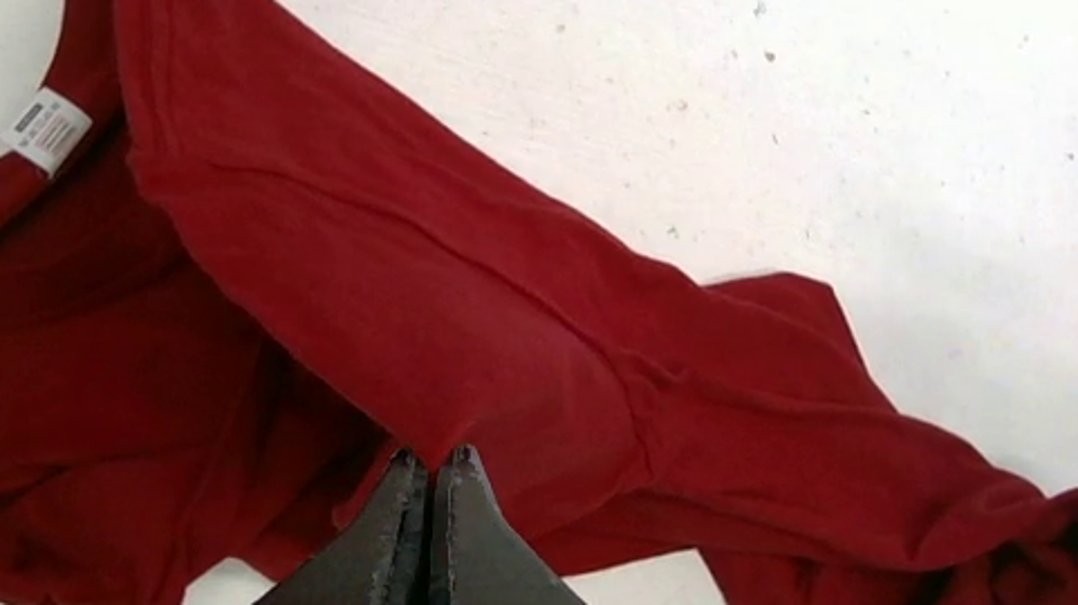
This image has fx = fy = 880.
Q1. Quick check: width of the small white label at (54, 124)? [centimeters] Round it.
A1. around 2 centimeters

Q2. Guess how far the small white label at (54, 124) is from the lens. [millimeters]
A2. around 313 millimeters

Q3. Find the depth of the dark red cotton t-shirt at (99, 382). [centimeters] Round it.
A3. around 31 centimeters

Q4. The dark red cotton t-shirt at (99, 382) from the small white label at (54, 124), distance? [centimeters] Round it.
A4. around 9 centimeters

